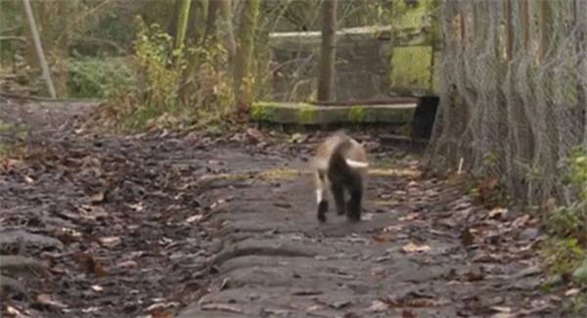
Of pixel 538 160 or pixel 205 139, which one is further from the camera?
pixel 205 139

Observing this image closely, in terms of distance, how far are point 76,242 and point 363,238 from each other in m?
2.06

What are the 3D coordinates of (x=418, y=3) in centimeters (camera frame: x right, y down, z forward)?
(119, -149, 2065)

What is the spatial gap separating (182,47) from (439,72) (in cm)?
1176

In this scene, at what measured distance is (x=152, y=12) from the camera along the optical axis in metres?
43.2

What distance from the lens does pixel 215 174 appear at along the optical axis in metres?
18.7

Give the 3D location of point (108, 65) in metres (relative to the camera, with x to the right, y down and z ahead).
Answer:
(-4.76, -2.41, 55.34)

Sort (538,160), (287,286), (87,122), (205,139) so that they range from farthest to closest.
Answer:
1. (87,122)
2. (205,139)
3. (538,160)
4. (287,286)

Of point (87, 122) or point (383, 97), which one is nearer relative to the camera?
point (383, 97)

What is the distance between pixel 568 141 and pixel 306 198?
4196 millimetres

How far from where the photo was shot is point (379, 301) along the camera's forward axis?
30.9ft

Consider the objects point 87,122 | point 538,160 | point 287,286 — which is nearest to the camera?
point 287,286

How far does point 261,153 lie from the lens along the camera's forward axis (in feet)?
72.0

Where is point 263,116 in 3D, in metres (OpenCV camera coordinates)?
(-0.34, -0.48, 24.76)

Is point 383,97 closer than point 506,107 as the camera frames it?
No

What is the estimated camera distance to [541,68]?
40.9 feet

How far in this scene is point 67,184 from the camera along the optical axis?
18048 millimetres

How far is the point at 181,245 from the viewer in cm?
1369

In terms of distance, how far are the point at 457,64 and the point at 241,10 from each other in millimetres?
15606

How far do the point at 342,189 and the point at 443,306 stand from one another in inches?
204

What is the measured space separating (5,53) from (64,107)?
67.6 ft

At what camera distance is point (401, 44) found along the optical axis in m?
20.9

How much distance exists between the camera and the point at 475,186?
49.8ft
